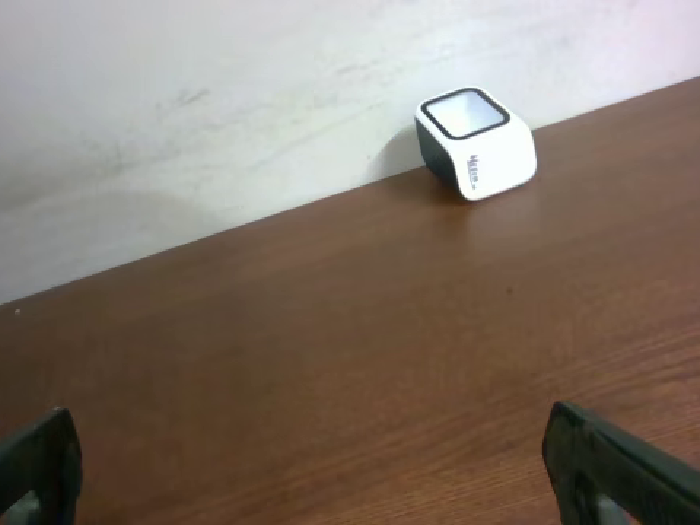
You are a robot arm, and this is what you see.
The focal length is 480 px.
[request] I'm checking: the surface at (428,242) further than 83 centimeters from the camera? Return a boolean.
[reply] false
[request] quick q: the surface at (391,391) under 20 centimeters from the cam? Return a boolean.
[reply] false
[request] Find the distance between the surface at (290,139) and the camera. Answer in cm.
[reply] around 59.1 centimeters
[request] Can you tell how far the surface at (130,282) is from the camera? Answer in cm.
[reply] around 57.0 centimeters
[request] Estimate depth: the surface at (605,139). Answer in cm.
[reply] around 57.0 centimeters
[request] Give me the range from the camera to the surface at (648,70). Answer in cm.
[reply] around 63.8 centimeters
